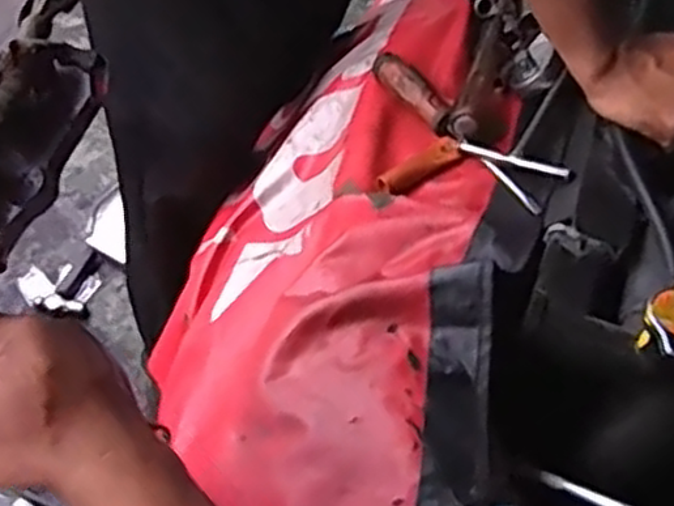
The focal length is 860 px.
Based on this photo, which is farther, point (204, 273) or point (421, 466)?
point (204, 273)

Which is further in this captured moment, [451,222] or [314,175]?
[314,175]

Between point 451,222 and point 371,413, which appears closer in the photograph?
point 371,413

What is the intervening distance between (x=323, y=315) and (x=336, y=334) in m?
0.02

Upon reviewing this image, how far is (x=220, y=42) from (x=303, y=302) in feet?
1.23

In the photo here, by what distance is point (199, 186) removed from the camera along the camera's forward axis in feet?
3.39

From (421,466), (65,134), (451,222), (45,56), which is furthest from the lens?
(451,222)

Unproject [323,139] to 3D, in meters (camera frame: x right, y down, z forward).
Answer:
(-0.015, -0.112, 0.868)

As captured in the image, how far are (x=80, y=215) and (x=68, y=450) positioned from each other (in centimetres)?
163.3

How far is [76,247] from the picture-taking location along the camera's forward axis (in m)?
1.84

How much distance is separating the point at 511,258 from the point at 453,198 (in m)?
0.09

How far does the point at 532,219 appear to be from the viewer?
2.206 ft

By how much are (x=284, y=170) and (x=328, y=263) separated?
0.768 ft

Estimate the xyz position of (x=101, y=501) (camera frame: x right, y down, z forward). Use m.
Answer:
(-0.107, 0.112, 0.376)

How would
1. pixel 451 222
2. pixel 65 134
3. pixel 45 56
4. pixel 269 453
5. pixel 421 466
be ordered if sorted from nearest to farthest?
pixel 45 56 < pixel 65 134 < pixel 421 466 < pixel 269 453 < pixel 451 222

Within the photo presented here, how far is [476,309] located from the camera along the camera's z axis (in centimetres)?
59.1

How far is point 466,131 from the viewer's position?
2.376ft

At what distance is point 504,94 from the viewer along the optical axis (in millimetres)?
785

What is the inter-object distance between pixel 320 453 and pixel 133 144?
19.38 inches

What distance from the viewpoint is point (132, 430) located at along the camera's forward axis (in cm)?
40.4

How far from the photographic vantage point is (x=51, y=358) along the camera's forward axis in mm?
399

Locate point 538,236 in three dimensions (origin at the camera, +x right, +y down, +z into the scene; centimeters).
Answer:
(15.1, -1.2, 65.9)

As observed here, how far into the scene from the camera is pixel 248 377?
25.31 inches
